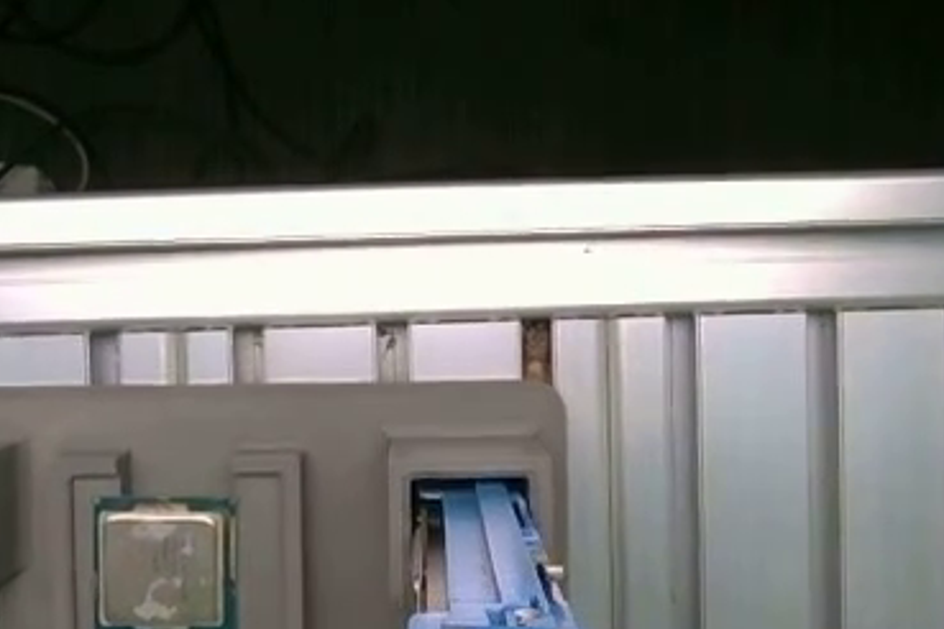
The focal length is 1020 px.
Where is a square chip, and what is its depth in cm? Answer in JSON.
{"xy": [165, 548], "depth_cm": 26.1}
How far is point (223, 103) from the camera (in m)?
1.106
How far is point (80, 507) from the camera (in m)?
0.264
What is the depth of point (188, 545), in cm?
26.1
